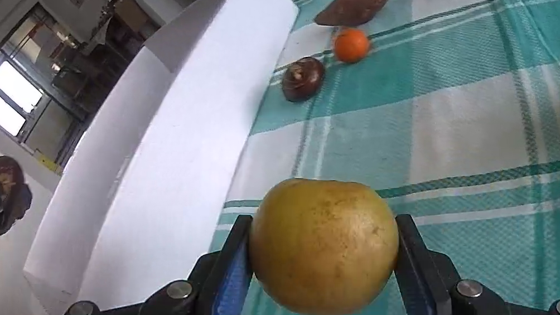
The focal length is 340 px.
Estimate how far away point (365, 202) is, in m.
0.10
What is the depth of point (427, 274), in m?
0.08
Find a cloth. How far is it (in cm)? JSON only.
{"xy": [451, 120], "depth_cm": 21.8}
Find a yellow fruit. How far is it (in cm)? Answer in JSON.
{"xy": [324, 238], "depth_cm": 8.8}
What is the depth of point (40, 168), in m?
2.41
